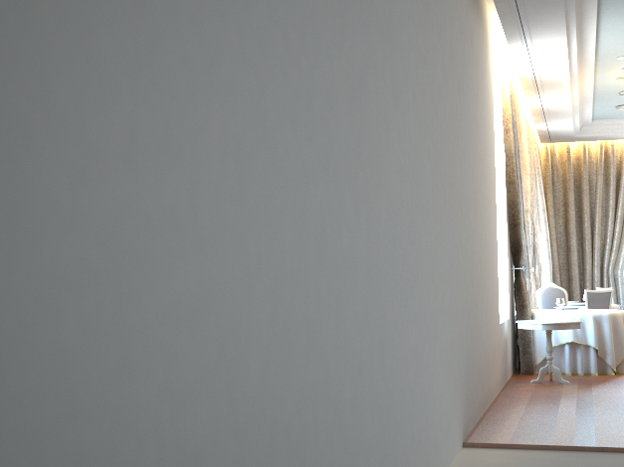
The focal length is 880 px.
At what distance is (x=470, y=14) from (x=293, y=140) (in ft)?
19.2

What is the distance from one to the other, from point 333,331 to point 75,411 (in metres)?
1.89

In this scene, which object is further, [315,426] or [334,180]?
[334,180]

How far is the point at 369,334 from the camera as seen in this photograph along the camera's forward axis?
4.20 m

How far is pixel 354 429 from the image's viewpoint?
390cm

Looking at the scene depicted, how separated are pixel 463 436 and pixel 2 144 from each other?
20.0 ft

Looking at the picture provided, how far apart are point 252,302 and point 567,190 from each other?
15926 millimetres

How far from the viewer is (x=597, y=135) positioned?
1695cm

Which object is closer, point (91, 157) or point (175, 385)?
point (91, 157)

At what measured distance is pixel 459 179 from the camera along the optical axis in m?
7.39

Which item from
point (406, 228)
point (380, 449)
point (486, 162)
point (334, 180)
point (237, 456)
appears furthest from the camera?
point (486, 162)

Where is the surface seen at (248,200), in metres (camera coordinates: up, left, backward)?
(0.10, 0.20, -2.74)

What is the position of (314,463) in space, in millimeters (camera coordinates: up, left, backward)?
(-857, -13, -3331)

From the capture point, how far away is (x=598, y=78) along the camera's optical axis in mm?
13157

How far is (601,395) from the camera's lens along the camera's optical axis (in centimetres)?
967

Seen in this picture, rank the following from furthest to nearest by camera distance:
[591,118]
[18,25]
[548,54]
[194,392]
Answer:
[591,118] > [548,54] > [194,392] > [18,25]

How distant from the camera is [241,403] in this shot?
265 cm

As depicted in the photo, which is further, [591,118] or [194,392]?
[591,118]

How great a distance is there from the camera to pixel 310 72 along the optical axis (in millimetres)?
3382

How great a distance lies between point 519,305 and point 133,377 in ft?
34.8

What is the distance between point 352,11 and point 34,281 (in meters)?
2.70

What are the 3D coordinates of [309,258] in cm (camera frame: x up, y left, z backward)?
(-9, 1, -332)

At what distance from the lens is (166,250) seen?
2.20 metres
